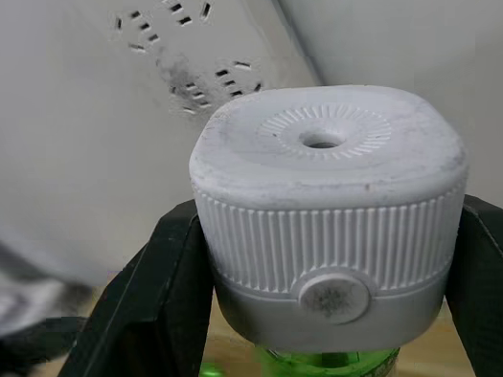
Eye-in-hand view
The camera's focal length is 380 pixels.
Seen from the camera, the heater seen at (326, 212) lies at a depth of 6.2 centimeters.
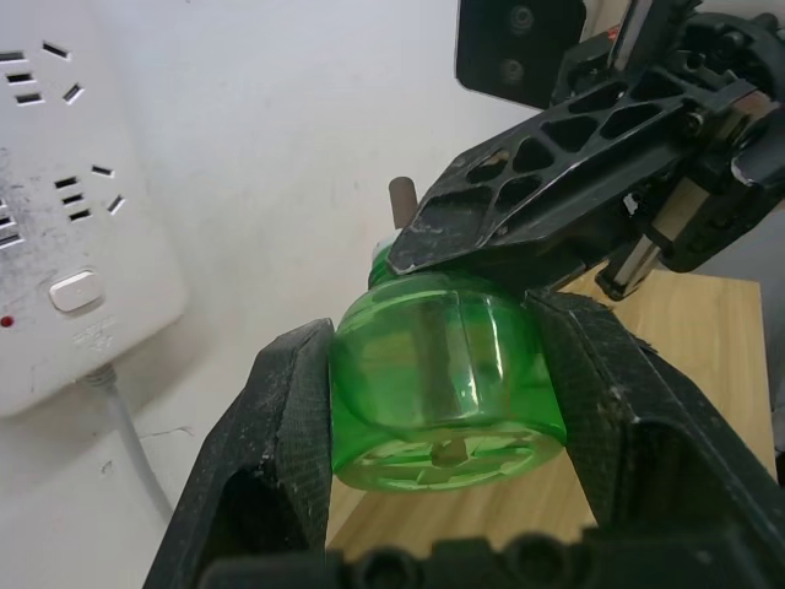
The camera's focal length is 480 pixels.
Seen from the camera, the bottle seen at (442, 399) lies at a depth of 8.5 centimeters.
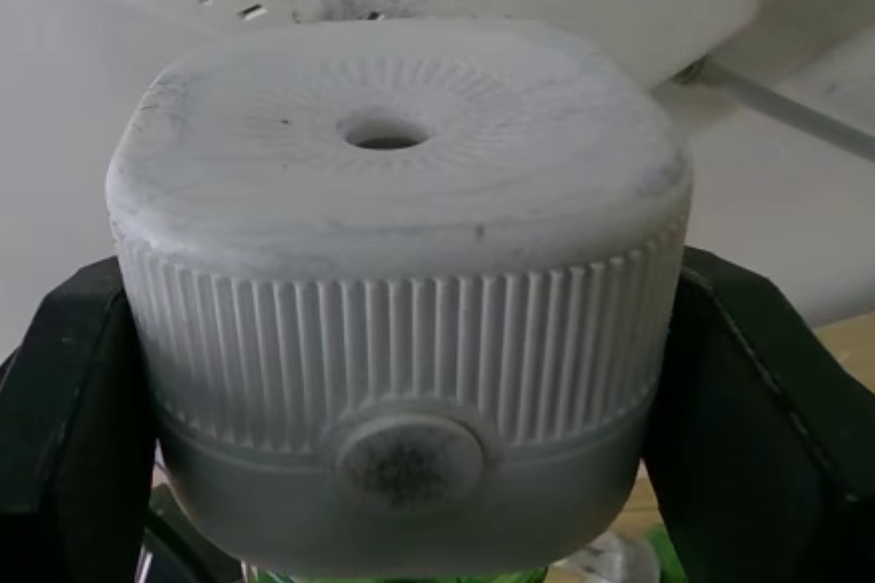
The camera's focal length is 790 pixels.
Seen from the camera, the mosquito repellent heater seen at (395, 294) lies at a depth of 6.4 centimeters.
